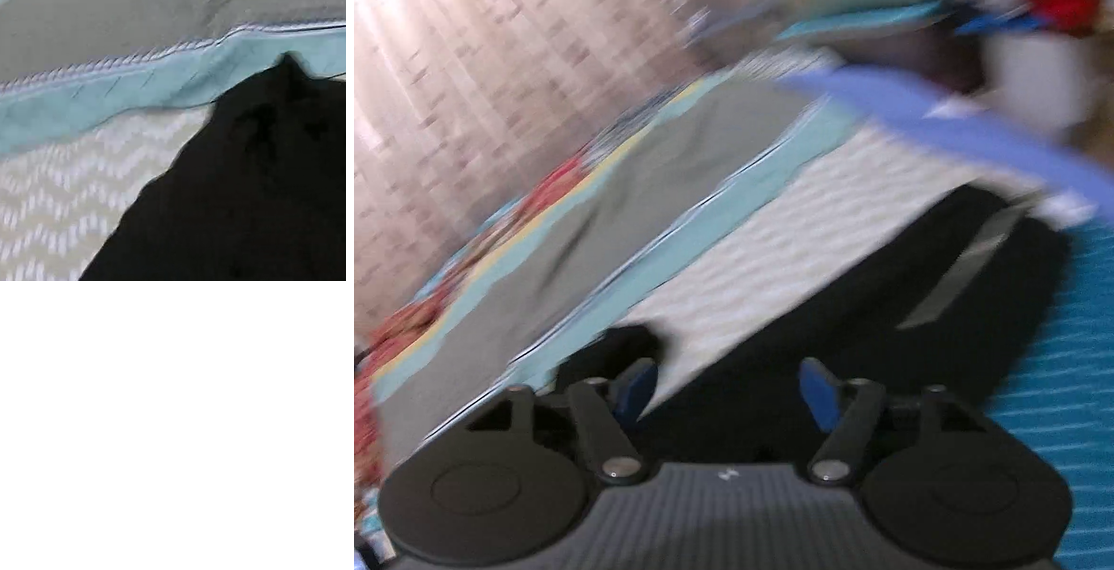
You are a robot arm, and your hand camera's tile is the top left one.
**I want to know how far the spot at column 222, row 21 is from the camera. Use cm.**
41.0 cm

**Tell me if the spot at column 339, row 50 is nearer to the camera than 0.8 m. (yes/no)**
yes

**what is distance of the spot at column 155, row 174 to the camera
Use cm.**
27.5 cm

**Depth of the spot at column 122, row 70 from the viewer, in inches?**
15.4 in

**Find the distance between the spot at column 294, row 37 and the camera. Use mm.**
377 mm

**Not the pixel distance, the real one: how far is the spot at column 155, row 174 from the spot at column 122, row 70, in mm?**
154 mm

